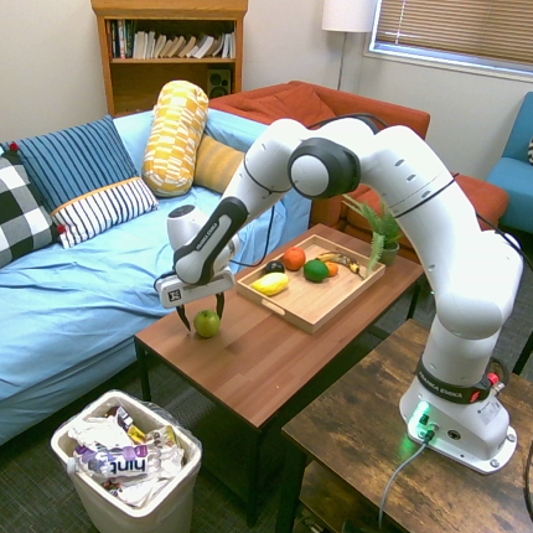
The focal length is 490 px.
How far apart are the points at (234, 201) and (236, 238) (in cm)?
19.4
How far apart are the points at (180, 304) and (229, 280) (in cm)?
14.2
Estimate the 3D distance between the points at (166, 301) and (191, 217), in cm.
24.3
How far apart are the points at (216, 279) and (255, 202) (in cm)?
35.8
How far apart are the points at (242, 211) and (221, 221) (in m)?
0.051
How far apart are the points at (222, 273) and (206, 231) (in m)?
0.268
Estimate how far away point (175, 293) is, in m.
1.258
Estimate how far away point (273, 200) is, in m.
0.976
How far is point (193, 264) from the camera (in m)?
1.062
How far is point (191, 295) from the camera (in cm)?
127.5
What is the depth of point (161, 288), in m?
1.237
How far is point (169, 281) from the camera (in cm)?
124.1
